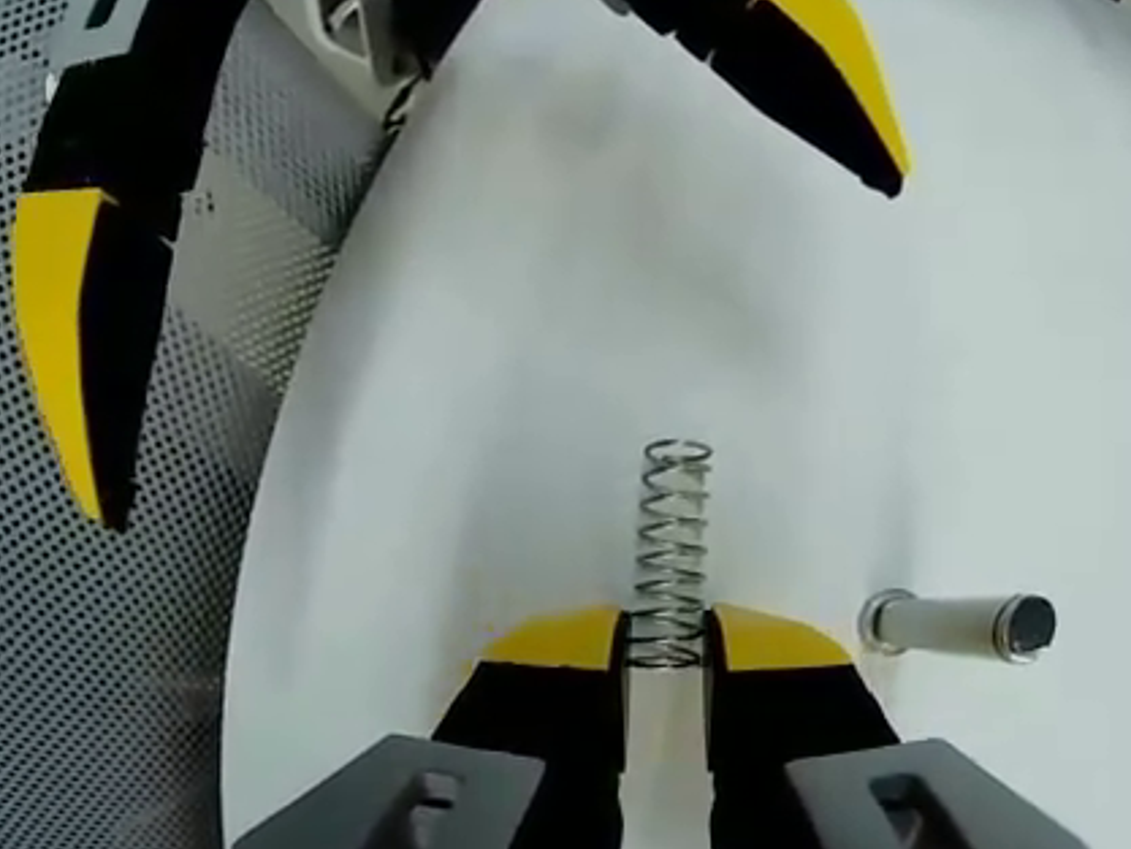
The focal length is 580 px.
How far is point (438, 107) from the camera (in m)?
0.185
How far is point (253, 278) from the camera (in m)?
0.154
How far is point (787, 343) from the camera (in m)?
0.149
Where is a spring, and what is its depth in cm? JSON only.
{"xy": [679, 519], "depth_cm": 12.9}
